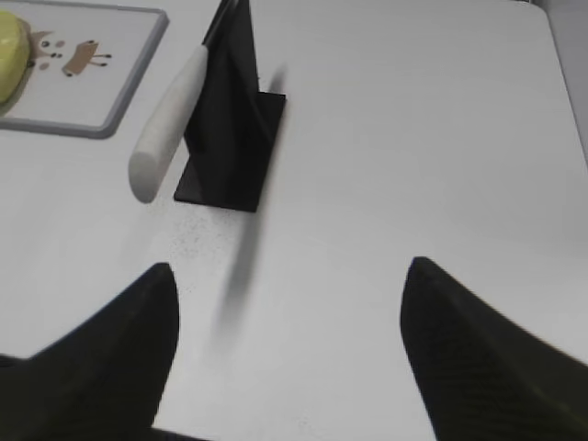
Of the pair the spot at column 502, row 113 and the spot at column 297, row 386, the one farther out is the spot at column 502, row 113.
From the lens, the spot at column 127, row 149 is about 459 mm away.
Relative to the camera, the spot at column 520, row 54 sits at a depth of 530 mm.
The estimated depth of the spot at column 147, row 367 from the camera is 97 mm.
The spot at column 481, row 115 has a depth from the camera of 477 mm.
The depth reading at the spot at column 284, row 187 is 429 mm.
